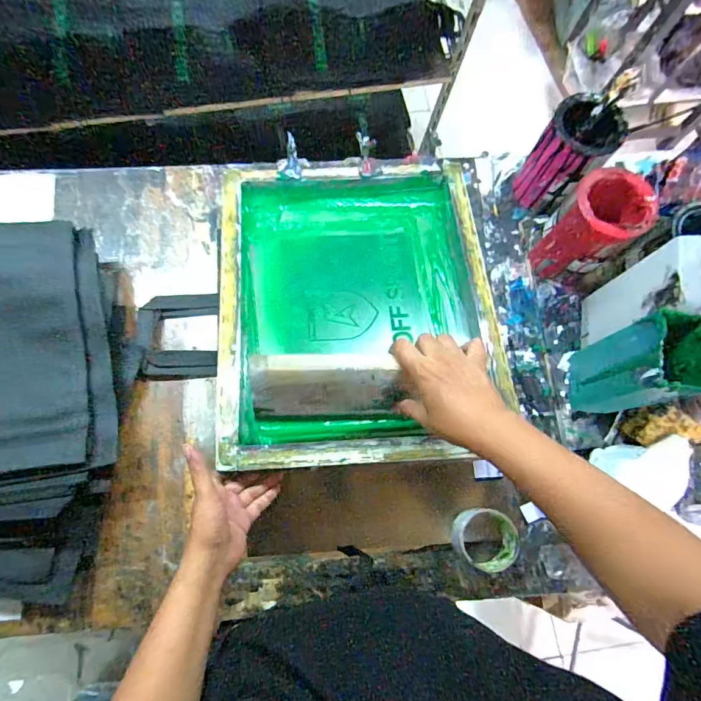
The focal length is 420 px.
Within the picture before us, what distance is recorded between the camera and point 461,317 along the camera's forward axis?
66.8 cm

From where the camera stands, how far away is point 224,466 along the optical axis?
503mm

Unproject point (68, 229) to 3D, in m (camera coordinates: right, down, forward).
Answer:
(-0.435, -0.185, 0.638)

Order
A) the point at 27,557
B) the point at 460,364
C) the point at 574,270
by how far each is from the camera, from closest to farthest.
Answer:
1. the point at 460,364
2. the point at 27,557
3. the point at 574,270

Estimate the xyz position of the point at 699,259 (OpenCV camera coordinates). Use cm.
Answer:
(40.5, -10.4, 51.9)

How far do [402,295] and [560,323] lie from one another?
0.263 meters

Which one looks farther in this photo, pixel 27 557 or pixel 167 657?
pixel 27 557

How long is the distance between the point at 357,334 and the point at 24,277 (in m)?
0.492

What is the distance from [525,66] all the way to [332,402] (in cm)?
227.5

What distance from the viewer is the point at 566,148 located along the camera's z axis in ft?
2.259

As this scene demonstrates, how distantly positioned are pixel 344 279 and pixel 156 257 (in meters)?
0.328

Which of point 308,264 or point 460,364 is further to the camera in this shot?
point 308,264

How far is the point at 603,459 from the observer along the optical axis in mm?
620

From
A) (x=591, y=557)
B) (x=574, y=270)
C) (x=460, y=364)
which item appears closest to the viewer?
(x=591, y=557)

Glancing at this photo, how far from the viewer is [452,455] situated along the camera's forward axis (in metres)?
0.538

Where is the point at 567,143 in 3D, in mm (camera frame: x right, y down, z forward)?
(330, -313, 686)

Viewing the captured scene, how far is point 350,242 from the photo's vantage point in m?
0.711

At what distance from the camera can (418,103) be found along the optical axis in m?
1.923

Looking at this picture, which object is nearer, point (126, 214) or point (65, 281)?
point (65, 281)

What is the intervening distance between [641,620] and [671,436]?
363mm

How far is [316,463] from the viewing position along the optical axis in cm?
51.4

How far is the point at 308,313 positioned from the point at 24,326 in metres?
0.409

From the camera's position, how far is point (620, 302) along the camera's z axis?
2.019 ft
